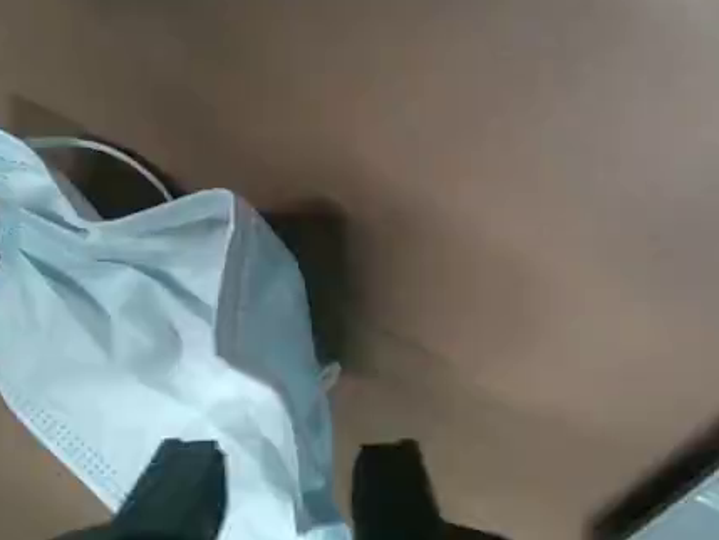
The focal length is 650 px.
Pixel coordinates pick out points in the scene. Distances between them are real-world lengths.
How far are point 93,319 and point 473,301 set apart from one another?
0.397 ft

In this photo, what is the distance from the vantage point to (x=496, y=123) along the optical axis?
16.5cm

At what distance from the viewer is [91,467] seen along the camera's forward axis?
0.700 ft

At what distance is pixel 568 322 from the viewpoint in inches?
7.48

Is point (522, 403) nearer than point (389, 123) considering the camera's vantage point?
No

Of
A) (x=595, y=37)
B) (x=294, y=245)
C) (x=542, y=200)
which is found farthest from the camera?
(x=294, y=245)

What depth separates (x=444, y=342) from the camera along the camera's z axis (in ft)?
0.662

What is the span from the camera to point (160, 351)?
20.7cm

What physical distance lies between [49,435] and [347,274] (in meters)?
0.116

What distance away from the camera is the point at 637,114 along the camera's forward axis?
158 millimetres

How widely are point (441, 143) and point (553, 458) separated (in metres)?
0.115

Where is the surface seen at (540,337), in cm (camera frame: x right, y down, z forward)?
(5.3, 2.0, 19.4)

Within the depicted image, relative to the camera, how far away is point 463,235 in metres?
0.182

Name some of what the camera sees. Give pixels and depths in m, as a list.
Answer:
- used mask [150, 347]: 0.207 m

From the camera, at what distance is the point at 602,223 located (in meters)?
0.173

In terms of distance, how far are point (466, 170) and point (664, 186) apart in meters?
0.049

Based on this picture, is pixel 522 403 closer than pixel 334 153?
No

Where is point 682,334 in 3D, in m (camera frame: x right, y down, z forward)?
(0.091, 0.018, 0.185)
